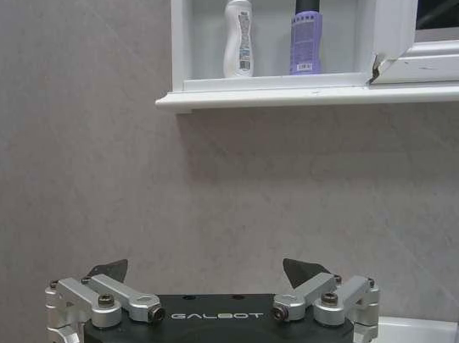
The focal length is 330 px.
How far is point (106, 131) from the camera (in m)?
0.628
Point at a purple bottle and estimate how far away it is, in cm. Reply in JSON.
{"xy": [306, 32], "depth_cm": 47.1}
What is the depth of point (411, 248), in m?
0.552
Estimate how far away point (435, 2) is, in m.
0.465
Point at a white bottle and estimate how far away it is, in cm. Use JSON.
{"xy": [237, 29], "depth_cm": 48.9}
